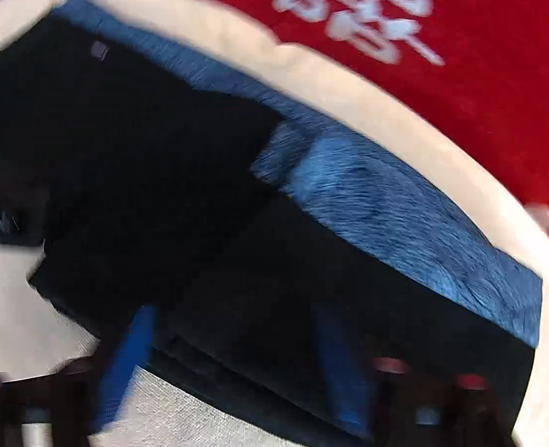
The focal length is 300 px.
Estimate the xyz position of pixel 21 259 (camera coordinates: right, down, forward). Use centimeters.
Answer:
(-18.9, 2.7, 17.0)

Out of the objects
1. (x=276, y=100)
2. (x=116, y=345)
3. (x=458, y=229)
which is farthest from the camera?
(x=276, y=100)

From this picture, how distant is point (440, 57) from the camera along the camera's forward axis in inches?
7.75

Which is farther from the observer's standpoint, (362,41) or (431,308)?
(362,41)

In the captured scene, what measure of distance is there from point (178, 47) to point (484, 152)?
0.975 ft

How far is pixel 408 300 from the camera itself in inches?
5.86

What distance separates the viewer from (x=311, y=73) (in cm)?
26.3

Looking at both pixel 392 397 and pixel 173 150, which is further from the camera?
pixel 173 150

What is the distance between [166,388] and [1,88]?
11.72 inches

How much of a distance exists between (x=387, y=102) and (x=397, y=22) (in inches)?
3.01

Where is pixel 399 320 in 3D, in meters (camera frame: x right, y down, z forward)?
(0.066, 0.049, 0.144)

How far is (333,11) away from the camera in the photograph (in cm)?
22.6

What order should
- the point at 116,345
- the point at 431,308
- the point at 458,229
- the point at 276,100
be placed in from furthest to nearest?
1. the point at 276,100
2. the point at 458,229
3. the point at 431,308
4. the point at 116,345

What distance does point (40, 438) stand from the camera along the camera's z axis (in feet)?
0.39

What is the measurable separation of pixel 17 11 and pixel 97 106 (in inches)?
14.30

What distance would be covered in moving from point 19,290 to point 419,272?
266mm

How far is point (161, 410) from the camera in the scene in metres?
0.14

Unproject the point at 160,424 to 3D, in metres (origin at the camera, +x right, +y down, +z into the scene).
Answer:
(-0.061, 0.115, 0.138)

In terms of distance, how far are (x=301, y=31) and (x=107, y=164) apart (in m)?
0.22

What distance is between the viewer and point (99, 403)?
0.184ft

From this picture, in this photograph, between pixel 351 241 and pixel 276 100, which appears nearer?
pixel 351 241

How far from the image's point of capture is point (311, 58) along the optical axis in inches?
10.52

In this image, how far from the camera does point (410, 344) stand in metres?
0.14
